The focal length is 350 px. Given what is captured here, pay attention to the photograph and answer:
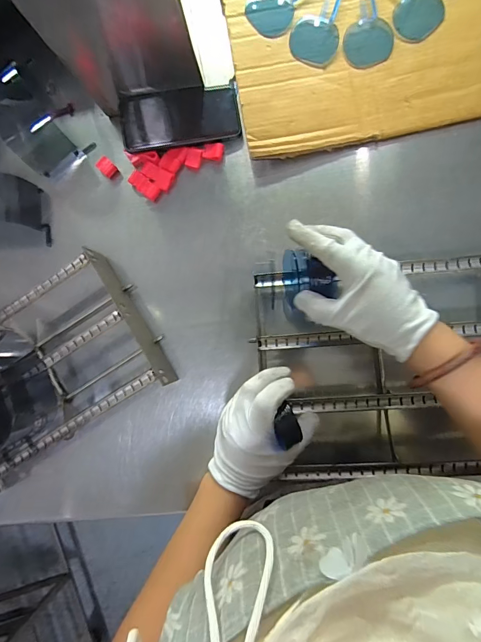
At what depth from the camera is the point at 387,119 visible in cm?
47.1

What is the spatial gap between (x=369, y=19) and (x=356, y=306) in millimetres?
425

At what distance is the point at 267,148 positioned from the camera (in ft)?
1.58

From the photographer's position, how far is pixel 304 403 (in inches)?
16.43

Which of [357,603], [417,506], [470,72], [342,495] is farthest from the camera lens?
[470,72]

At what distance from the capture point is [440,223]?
1.561 feet

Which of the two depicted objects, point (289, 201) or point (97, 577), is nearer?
point (289, 201)

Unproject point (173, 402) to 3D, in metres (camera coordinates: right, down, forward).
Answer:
(-0.092, 0.112, 0.488)

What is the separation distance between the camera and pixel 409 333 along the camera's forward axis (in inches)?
12.20

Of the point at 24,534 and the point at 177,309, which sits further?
the point at 24,534

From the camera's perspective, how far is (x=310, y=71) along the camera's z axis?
48.0 cm

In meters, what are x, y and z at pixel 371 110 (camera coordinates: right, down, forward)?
(0.175, -0.280, 0.474)

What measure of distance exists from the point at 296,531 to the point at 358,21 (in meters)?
0.61

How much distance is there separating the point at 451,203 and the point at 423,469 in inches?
13.36

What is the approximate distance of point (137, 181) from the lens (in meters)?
0.51

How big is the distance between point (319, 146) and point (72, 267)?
1.201ft

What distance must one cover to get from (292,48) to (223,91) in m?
0.11

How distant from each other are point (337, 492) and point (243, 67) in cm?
52.2

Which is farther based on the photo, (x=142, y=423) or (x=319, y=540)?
(x=142, y=423)

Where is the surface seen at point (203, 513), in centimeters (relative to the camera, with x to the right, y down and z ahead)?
(-4.0, 20.6, 38.1)

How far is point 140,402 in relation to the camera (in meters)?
0.49

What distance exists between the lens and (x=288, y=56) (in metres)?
0.48

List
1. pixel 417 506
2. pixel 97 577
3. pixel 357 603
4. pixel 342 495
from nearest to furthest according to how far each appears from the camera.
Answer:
pixel 357 603 < pixel 417 506 < pixel 342 495 < pixel 97 577
